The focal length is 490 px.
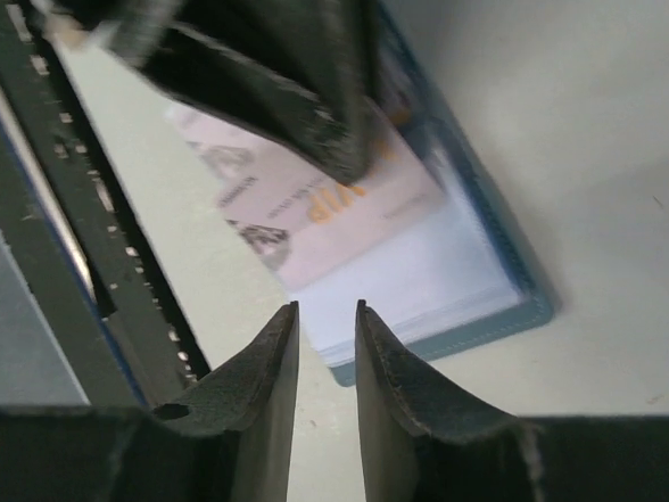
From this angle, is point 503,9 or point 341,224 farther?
point 341,224

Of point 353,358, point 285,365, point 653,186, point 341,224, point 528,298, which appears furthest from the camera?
point 353,358

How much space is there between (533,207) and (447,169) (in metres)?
0.033

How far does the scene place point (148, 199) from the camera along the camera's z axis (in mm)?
261

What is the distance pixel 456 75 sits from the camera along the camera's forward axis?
16.8cm

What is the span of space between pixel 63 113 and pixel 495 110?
0.755 feet

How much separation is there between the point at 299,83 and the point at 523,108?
75 millimetres

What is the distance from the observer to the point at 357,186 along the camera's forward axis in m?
0.185

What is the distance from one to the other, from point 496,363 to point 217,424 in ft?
0.503

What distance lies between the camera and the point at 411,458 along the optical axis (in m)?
0.062

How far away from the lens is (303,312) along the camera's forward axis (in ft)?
0.723

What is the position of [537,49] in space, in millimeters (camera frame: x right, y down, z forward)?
(64, -63, 155)

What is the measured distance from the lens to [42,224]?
304mm

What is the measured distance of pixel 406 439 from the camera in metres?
0.065

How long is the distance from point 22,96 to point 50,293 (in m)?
0.127

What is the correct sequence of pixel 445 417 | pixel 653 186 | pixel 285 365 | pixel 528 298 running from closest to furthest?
pixel 445 417 → pixel 285 365 → pixel 653 186 → pixel 528 298

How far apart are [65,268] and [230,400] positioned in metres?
0.277

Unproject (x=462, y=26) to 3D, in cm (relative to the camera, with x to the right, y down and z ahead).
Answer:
(4.2, -7.4, 16.3)

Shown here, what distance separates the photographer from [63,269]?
12.19 inches

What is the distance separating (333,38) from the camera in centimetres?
12.8

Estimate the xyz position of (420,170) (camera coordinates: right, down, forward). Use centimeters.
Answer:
(3.0, -2.8, 17.1)

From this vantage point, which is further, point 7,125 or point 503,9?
point 7,125

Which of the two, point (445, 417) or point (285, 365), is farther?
point (285, 365)
